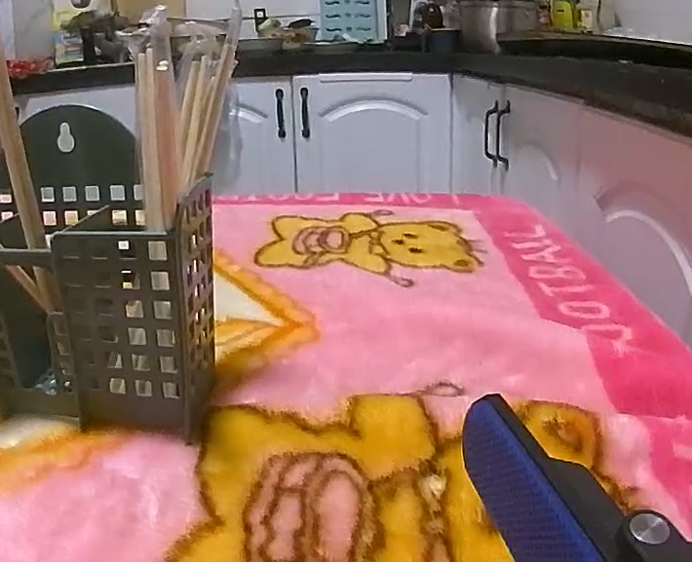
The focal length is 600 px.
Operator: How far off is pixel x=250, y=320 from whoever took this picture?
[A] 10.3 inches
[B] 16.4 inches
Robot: B
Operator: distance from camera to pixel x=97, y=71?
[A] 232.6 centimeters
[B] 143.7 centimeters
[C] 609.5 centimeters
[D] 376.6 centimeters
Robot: B
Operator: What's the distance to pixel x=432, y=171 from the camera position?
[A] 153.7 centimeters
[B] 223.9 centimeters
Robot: A
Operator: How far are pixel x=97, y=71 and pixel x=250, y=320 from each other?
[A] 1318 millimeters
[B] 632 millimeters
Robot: A
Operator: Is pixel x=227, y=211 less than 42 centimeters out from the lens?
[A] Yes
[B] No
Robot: B
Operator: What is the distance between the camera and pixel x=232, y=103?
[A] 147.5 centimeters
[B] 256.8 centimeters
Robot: A
